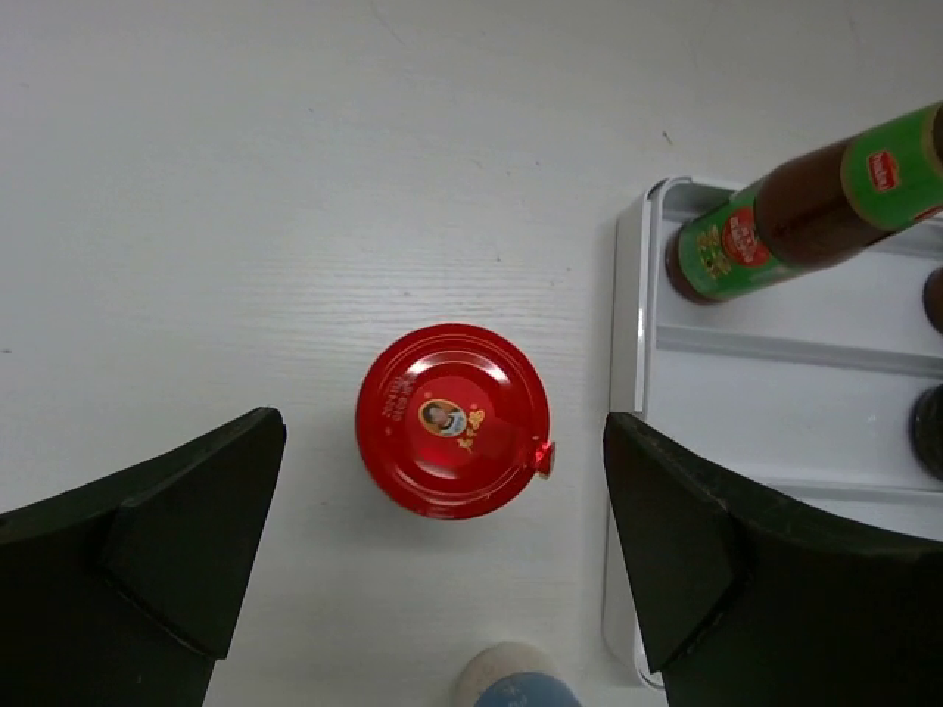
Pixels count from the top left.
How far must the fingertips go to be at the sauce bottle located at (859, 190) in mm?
Roughly 191 millimetres
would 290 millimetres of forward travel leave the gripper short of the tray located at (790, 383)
Nope
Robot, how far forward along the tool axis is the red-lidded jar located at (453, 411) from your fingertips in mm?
Roughly 27 millimetres
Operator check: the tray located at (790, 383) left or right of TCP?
Right
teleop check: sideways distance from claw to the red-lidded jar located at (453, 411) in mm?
3 millimetres to the right
